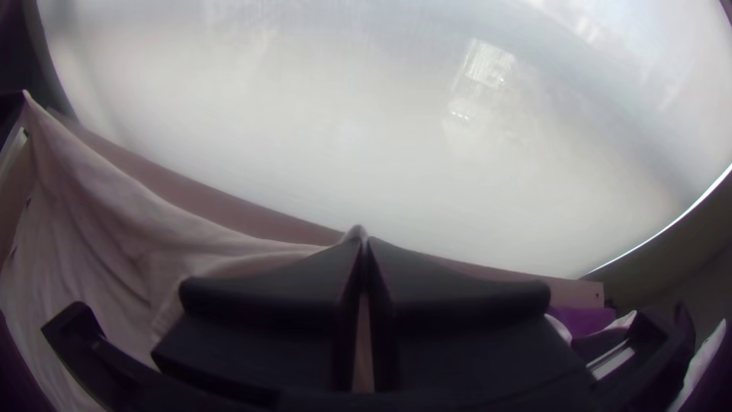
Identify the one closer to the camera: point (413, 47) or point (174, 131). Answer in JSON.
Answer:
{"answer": "point (413, 47)"}
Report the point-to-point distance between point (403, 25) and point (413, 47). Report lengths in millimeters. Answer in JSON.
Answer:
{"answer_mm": 22}
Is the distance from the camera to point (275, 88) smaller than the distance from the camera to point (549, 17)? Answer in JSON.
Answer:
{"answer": false}
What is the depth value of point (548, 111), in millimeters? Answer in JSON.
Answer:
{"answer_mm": 217}
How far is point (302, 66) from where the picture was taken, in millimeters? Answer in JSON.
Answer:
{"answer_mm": 236}
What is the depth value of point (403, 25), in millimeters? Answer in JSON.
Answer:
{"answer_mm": 197}
